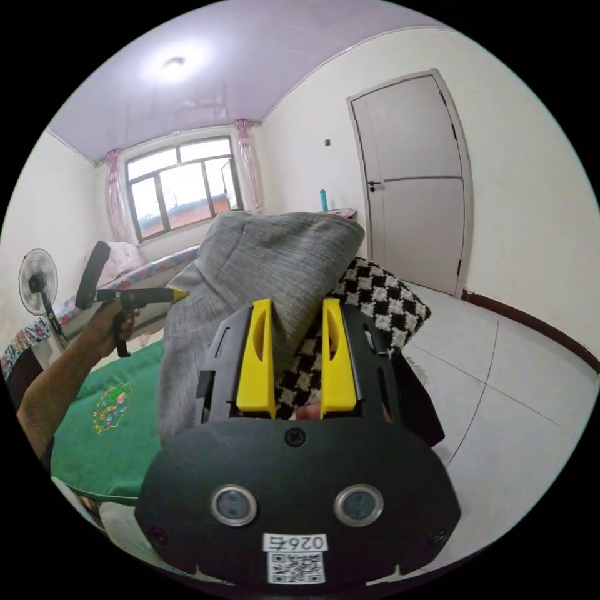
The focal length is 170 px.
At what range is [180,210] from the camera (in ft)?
8.755

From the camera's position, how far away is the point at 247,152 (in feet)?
8.725

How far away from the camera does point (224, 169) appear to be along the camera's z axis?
2850 mm

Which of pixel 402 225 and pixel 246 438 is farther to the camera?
pixel 402 225

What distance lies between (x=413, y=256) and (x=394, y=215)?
1.783 feet

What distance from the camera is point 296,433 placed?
0.153ft

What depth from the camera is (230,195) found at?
3.193 metres

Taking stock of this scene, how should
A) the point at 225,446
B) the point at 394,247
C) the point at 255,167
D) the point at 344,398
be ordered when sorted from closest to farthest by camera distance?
the point at 225,446 → the point at 344,398 → the point at 394,247 → the point at 255,167

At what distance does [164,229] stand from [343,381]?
396.0 cm

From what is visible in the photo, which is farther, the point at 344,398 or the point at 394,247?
the point at 394,247

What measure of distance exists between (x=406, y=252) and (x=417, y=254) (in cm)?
14.7

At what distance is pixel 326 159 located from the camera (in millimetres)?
2052

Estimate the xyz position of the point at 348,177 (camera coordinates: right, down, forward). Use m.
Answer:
(0.620, -1.694, 1.985)

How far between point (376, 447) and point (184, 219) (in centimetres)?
399.6

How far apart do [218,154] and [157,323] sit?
3470mm

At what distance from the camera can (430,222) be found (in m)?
1.472

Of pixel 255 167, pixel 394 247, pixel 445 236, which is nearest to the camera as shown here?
pixel 445 236

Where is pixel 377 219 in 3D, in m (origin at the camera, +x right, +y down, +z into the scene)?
(0.949, -1.052, 1.960)

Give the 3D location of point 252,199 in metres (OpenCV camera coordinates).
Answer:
(-1.057, -2.187, 3.271)

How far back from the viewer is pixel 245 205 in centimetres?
338.1

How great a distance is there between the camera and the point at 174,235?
265.4 centimetres

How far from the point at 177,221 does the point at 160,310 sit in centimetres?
240.6

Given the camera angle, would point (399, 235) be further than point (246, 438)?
Yes
